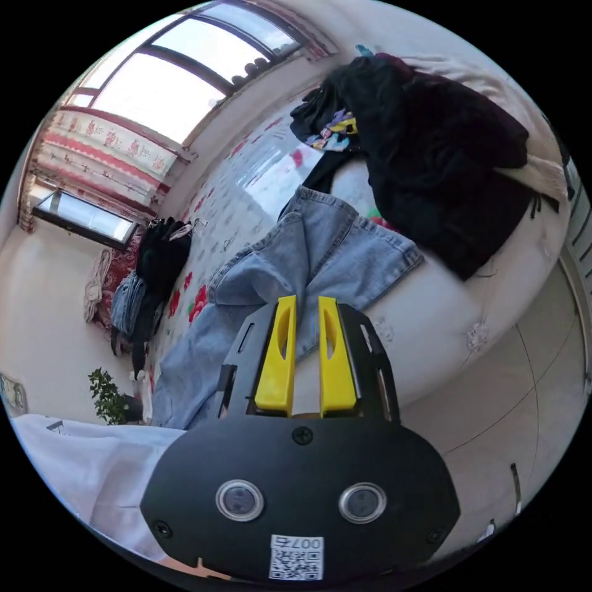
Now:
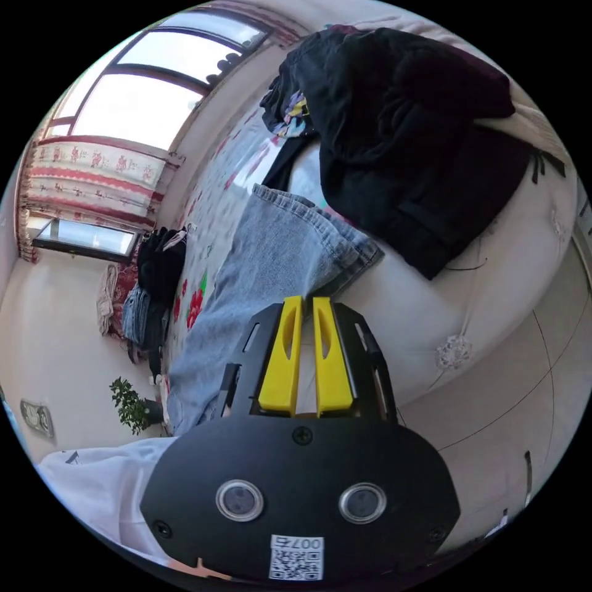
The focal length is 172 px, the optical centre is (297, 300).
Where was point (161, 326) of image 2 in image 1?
[153, 319]
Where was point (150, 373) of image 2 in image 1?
[131, 368]
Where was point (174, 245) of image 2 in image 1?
[181, 237]
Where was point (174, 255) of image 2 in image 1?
[179, 247]
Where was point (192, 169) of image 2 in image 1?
[202, 167]
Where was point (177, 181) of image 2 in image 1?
[186, 176]
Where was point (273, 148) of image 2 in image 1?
[306, 157]
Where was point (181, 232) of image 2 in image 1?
[188, 226]
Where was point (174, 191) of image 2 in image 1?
[182, 186]
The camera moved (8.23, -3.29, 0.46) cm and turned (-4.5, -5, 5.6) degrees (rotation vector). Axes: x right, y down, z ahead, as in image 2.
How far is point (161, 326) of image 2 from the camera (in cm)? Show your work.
In image 1: (153, 319)
Lens distortion: too large to triangulate
Estimated depth ≈ 85.4 cm
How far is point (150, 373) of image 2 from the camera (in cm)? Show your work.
In image 1: (131, 368)
Lens distortion: too large to triangulate
Estimated depth ≈ 127.6 cm
